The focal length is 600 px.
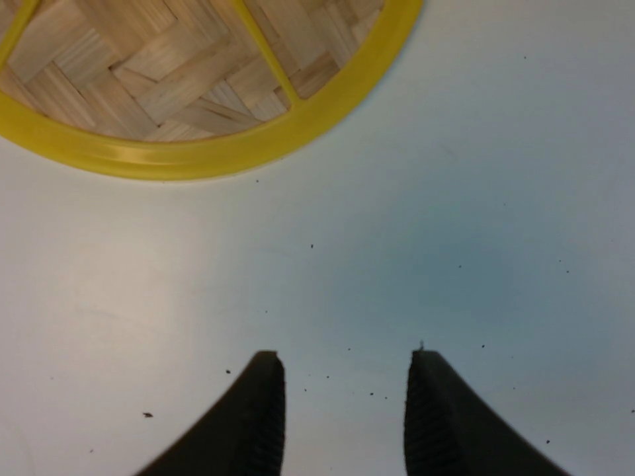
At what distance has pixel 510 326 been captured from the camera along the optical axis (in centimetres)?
26.2

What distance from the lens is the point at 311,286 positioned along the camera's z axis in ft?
0.815

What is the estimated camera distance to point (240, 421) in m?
0.086

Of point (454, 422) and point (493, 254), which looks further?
point (493, 254)

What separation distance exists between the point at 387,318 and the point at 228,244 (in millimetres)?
74

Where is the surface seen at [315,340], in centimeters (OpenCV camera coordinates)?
(-0.1, 4.3, 24.9)

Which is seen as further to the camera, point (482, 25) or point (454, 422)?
point (482, 25)

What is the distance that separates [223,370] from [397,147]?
11.7cm

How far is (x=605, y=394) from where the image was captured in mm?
269

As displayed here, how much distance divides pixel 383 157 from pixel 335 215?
0.032 meters

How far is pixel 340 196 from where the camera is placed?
24.8cm

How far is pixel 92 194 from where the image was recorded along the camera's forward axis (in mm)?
235

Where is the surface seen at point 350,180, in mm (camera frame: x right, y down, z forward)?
(14, -24, 249)

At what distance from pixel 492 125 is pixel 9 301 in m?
0.207

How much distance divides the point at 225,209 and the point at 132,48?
0.068 m

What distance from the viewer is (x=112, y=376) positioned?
0.238 meters

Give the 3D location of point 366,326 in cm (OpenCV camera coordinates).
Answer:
(2.1, 3.8, 25.2)

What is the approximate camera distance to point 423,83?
0.251 m

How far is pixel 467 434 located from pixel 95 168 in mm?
187

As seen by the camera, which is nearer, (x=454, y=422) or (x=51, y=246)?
(x=454, y=422)

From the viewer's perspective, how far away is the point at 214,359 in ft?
0.799
